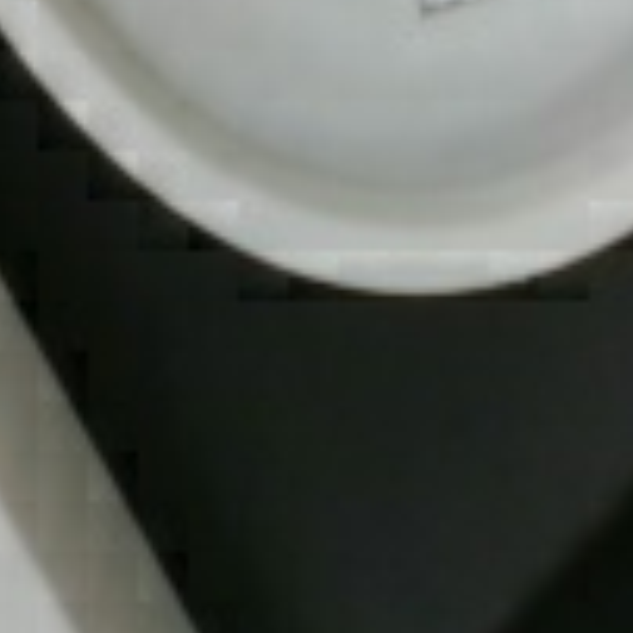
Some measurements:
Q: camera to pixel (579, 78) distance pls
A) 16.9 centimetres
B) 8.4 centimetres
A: A
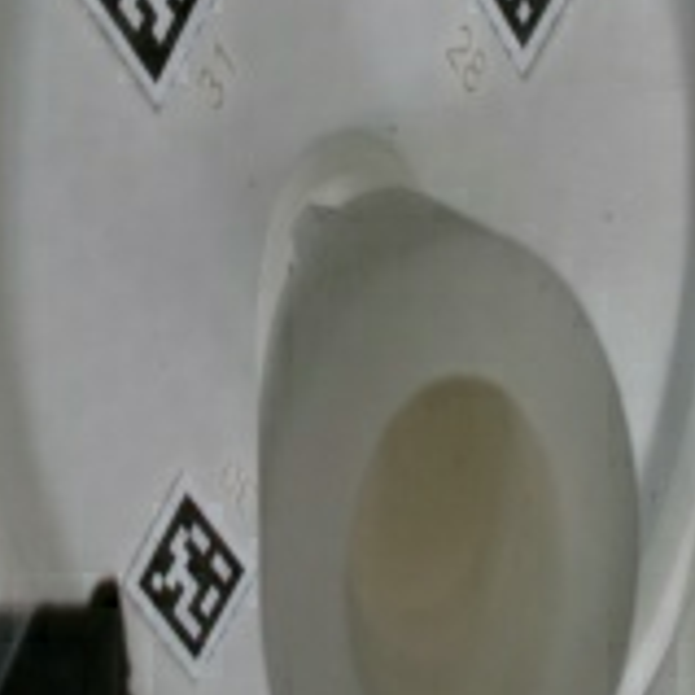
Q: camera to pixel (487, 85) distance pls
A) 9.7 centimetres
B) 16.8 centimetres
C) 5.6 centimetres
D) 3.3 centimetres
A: B
